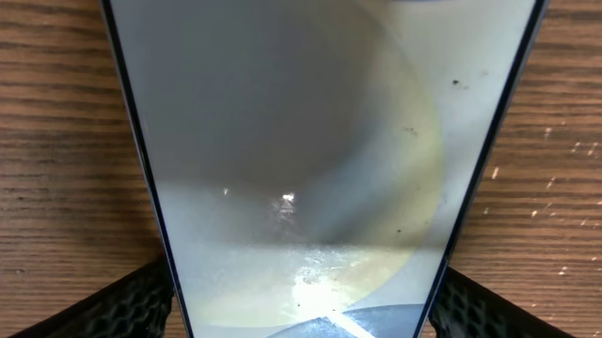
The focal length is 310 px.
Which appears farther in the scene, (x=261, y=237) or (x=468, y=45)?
(x=261, y=237)

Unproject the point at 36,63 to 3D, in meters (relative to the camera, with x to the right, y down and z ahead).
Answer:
(-0.057, -0.023, 0.065)

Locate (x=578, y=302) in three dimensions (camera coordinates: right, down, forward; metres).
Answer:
(0.093, 0.045, 0.102)

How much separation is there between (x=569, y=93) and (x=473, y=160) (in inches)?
1.02

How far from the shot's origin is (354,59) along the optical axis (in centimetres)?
5.6

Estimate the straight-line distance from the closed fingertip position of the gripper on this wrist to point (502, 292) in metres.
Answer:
0.068

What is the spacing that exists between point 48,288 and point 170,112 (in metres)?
0.088

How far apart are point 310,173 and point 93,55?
0.052m

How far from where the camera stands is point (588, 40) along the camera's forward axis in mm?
62

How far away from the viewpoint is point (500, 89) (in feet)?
0.196

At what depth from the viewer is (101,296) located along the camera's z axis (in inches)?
2.66

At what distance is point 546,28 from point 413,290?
7.0 centimetres

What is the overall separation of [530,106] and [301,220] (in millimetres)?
58

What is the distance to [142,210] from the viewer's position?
3.32 inches

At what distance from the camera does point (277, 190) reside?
6.9 centimetres

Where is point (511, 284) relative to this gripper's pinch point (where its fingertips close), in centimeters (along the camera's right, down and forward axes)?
(6.8, 0.3, 0.2)

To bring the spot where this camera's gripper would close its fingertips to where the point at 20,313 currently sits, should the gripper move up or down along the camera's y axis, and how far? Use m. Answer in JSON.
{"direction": "down", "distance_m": 0.017}

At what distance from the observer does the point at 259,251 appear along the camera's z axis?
0.078 m

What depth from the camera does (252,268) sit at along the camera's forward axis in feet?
0.267

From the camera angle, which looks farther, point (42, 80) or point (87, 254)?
point (87, 254)

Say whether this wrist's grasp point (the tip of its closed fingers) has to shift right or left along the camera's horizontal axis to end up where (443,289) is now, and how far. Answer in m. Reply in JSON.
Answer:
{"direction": "right", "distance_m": 0.041}

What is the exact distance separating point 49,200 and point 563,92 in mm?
131

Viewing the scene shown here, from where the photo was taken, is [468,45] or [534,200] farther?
[534,200]

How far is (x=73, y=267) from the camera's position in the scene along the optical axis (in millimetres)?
96

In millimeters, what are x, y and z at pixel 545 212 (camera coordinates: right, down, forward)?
(67, 12, 83)
